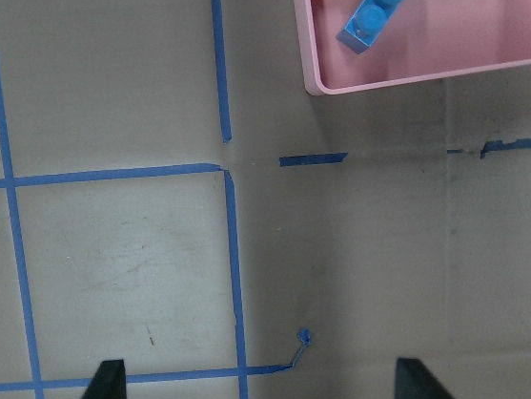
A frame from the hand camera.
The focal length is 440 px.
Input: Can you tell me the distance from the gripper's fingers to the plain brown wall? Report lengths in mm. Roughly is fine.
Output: I can't spot any plain brown wall.
Input: If you want to line up with the blue block seen at (377, 12), is it a left or a right move?
Output: To bring the tool in line with the blue block seen at (377, 12), nudge it right.
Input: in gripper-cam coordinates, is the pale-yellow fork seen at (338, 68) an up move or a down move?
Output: I don't see any pale-yellow fork in this image.
